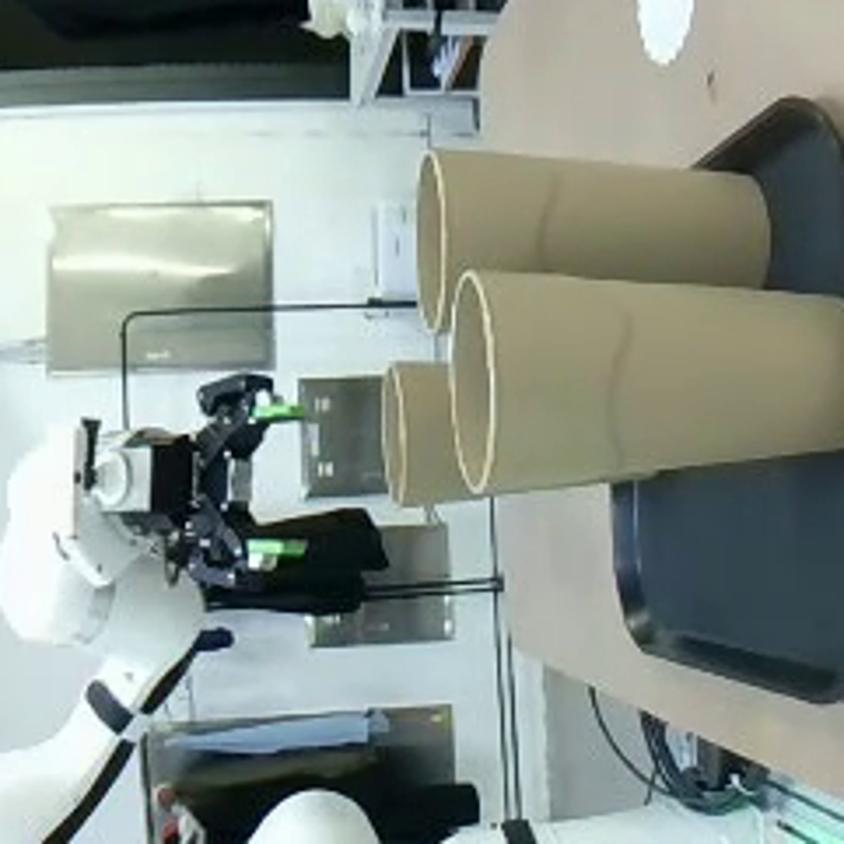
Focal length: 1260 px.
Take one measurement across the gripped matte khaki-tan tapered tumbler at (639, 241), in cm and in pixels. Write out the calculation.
Real size ≈ 16.8 cm
Edges: (418, 241), (768, 241)
Size in pixels = 768 − 418 = 350 px
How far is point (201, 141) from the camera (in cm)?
427.0
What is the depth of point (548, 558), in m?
1.044
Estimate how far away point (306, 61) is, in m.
4.438
